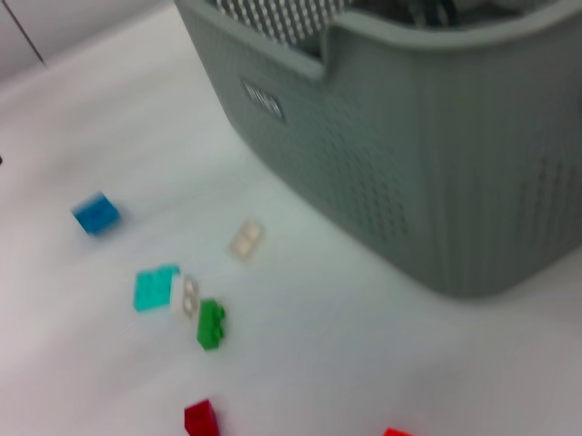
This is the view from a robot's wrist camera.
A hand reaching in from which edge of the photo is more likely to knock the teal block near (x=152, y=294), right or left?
left
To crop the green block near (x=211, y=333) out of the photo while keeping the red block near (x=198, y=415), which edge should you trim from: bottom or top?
top
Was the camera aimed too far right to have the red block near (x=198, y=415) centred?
yes
